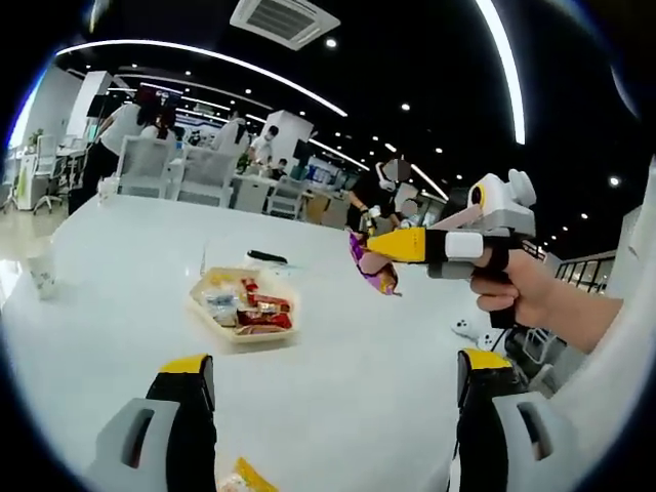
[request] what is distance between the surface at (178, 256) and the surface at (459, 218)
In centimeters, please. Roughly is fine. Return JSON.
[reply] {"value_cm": 54}
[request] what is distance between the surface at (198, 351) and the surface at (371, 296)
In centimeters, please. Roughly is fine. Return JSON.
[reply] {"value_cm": 50}
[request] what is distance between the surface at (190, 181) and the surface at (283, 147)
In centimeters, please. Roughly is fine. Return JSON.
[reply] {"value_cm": 392}
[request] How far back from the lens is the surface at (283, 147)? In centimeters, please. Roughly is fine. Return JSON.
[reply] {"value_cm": 476}
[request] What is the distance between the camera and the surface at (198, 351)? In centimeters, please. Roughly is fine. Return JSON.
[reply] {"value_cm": 24}
